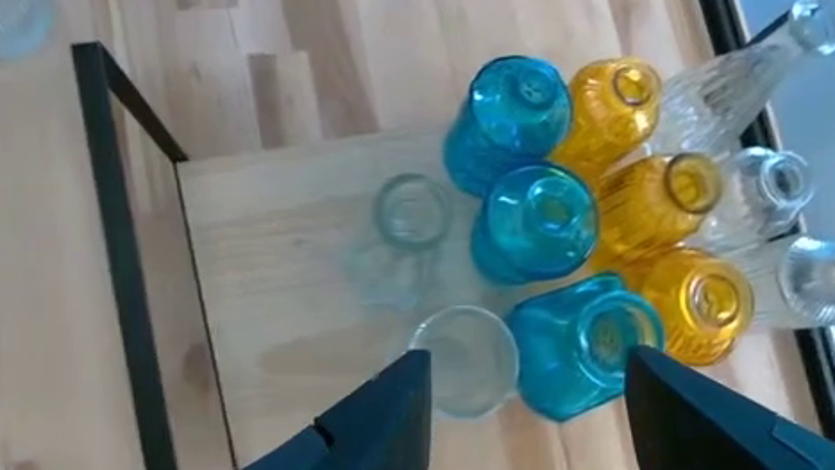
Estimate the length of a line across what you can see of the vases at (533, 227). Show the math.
Actual size ≈ 6.3 cm
Opposite edges: (525, 166), (540, 279)
Size in the image = √((540 − 525)² + (279 − 166)²) = 114 px
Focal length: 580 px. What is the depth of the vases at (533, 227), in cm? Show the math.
Distance from the camera = focal length × actual size ÷ size in the image = 580 × 6.3 ÷ 114 = 32.1 cm
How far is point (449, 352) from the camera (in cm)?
24.4
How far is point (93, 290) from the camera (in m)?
0.380
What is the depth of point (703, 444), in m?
0.075
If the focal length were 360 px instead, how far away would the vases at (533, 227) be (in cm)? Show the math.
Distance from the camera = focal length × actual size ÷ size in the image = 360 × 6.3 ÷ 114 = 19.9 cm
